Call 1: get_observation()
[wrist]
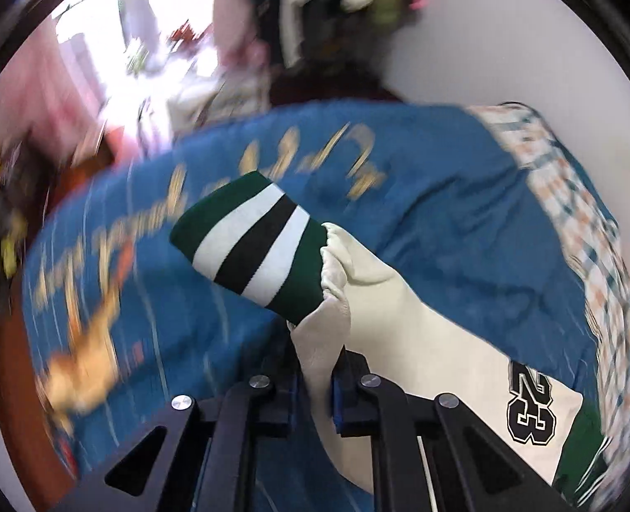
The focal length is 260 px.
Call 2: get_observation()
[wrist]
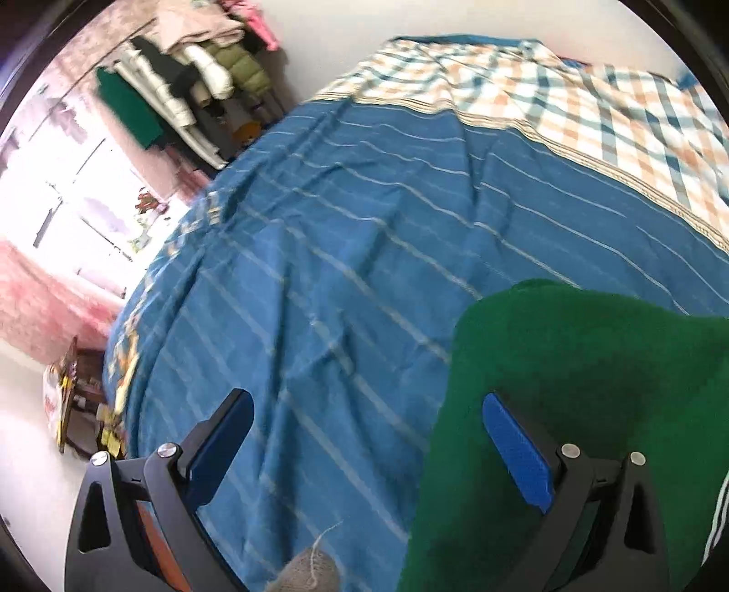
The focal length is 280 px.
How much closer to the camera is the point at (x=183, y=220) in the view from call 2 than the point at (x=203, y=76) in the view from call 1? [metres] 0.513 m
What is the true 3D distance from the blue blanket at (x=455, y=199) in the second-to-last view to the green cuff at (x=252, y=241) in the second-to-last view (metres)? Around 0.291 m
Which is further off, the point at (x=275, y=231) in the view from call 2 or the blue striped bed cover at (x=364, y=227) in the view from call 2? The point at (x=275, y=231) in the view from call 2
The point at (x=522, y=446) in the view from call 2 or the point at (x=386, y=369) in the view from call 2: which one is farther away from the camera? The point at (x=386, y=369) in the view from call 2
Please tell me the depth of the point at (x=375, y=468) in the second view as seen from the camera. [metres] Around 0.190 m
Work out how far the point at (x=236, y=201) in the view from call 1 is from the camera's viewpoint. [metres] Around 0.084 m
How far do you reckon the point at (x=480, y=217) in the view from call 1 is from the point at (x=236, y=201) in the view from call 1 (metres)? Around 0.319 m
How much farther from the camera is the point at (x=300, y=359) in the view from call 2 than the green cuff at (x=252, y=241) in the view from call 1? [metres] 0.177 m
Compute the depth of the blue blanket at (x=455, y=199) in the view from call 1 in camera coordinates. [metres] Around 0.282 m
